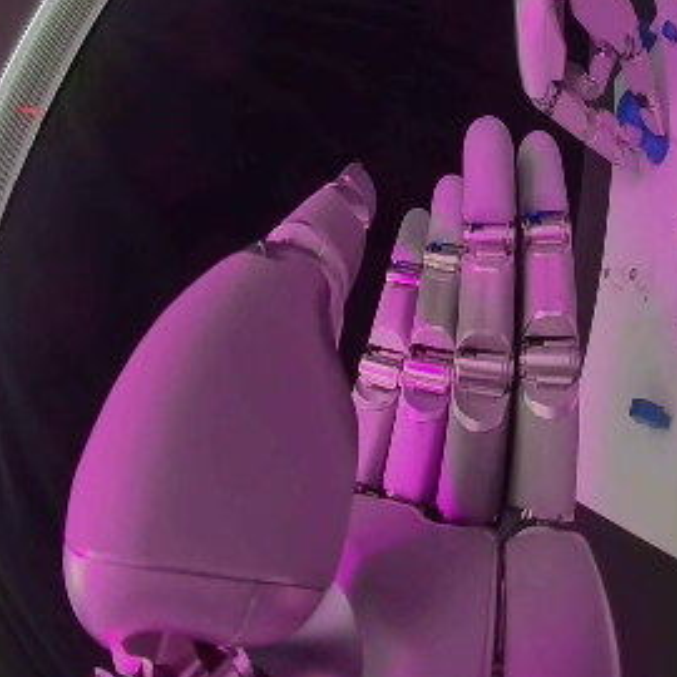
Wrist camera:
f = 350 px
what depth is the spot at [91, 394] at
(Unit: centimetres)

That's 65.2 centimetres.

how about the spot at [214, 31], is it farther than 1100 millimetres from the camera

No

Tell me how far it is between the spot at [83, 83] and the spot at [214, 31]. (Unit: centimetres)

Roughly 49.5 centimetres.

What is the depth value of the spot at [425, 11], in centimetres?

Depth: 61.0 centimetres.

